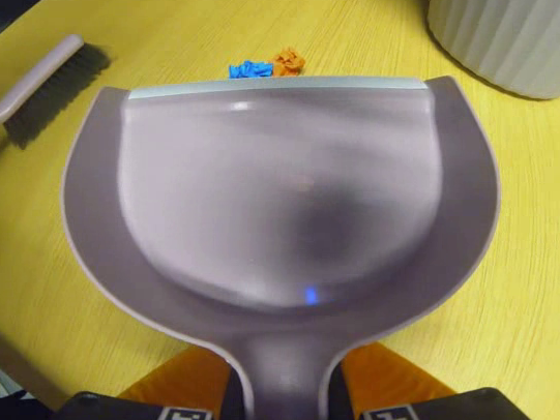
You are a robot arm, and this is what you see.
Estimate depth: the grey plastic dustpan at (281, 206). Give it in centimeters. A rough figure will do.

17cm

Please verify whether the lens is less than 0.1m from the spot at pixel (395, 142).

No

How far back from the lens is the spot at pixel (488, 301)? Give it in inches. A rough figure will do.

7in

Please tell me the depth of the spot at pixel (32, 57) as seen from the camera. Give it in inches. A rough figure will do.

13in

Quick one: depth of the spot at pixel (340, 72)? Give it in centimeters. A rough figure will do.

26cm

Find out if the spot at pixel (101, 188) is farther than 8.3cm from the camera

Yes

